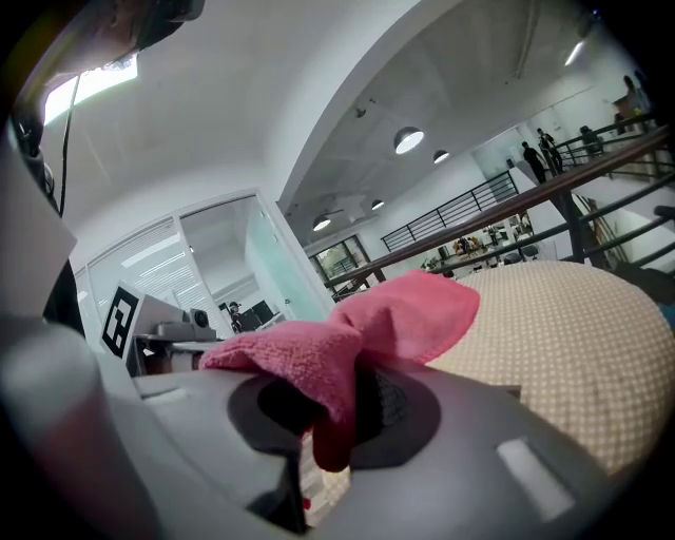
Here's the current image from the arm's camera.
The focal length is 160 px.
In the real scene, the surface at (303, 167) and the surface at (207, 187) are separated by 1.24 metres, point to point.
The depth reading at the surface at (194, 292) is 1.26 metres.
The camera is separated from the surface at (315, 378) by 0.06 metres.
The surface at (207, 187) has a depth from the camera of 1.52 metres.
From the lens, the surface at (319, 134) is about 1.24 metres away.
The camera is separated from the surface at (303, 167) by 1.61 metres.
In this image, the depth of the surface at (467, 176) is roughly 4.48 metres.
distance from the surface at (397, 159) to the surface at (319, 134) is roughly 5.03 metres
